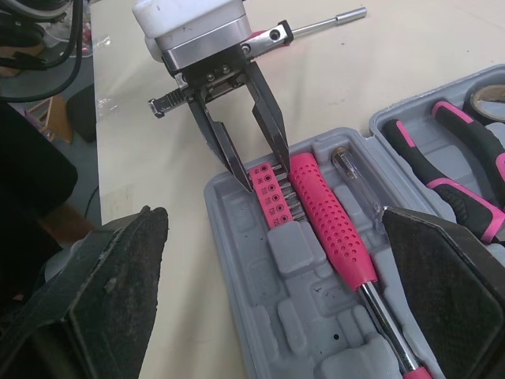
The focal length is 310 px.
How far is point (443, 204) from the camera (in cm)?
17.3
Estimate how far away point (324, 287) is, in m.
0.17
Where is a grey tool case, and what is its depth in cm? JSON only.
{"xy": [305, 328], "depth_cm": 15.6}
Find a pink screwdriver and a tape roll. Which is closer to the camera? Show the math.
Pink screwdriver: pixel (342, 244), depth ~ 17.3 cm
Tape roll: pixel (484, 104), depth ~ 21.5 cm
Depths: 17.3 < 21.5
Closer to the camera: pink screwdriver
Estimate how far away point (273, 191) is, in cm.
20.7
